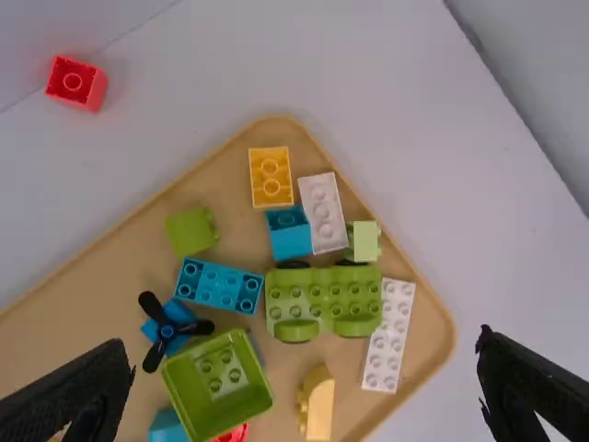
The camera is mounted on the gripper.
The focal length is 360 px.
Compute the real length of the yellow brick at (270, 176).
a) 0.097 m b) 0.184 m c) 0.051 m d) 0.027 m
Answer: c)
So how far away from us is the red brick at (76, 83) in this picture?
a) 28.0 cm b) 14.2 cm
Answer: a)
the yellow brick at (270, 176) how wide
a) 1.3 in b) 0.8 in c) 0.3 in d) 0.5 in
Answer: a)
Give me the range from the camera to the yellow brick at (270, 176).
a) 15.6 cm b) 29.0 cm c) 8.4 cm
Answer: b)
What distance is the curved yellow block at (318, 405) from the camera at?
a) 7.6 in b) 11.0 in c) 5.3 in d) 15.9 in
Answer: b)
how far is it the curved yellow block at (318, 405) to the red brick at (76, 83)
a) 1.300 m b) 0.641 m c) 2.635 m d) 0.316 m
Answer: d)
